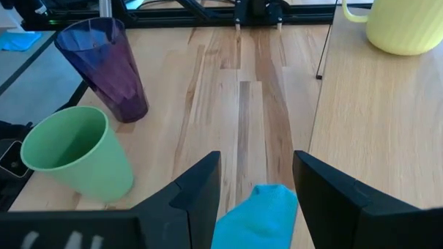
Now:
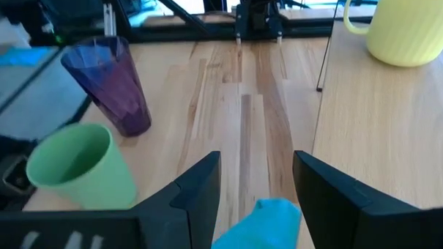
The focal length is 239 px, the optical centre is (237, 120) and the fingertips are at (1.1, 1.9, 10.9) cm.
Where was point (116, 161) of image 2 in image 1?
[113, 147]
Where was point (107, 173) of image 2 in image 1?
[103, 158]
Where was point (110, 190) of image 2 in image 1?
[107, 175]
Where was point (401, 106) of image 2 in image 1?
[402, 94]
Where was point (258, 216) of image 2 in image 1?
[255, 201]
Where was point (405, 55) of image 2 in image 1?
[407, 43]
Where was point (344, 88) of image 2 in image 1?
[344, 77]
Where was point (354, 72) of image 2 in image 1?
[354, 60]
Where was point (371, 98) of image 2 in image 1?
[372, 86]
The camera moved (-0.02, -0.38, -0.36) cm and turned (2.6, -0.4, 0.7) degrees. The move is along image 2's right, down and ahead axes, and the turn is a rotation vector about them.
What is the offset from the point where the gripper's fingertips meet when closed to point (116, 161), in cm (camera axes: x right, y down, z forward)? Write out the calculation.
Match in image 1: (113, 147)
Lens distortion: small
Corrected for the turn = (113, 147) rotated by (-2.6, 0.4, -0.7) degrees = (115, 159)
Shift in y = 159 - 161 = -2 px, too small to triangulate
Depth ~ 27.1 cm
Right of the camera ~ -13.9 cm
Down from the camera ~ 4.7 cm
From the fingertips = (right, down, depth) - fingertips = (-13.9, 4.7, 27.1) - (1.1, 1.9, 10.9) = (-15.0, 2.8, 16.2) cm
If I closed now, would that point be between the fingertips? no
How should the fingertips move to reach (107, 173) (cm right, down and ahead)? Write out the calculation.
Match in image 1: (103, 158)
Lens distortion: small
Corrected for the turn = (103, 158) rotated by (-2.6, 0.4, -0.7) degrees = (105, 171)
Shift in x = 105 - 107 = -2 px, too small to triangulate
Depth ~ 25.7 cm
Right of the camera ~ -14.2 cm
Down from the camera ~ 5.8 cm
From the fingertips = (right, down, depth) - fingertips = (-14.2, 5.8, 25.7) - (1.1, 1.9, 10.9) = (-15.3, 3.9, 14.8) cm
If I closed now, would that point be between the fingertips? no
